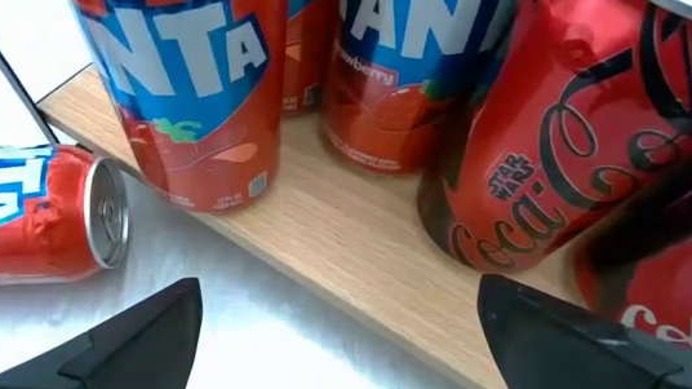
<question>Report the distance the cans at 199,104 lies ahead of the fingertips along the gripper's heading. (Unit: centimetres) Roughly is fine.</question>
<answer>4cm</answer>
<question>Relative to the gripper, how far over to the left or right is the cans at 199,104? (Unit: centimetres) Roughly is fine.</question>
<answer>left by 4cm</answer>
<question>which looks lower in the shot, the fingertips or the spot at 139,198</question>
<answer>the fingertips</answer>
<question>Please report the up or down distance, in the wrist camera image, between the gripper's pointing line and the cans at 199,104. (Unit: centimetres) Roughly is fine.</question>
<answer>up by 5cm</answer>
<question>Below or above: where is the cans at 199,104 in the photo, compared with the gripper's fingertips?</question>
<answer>above</answer>
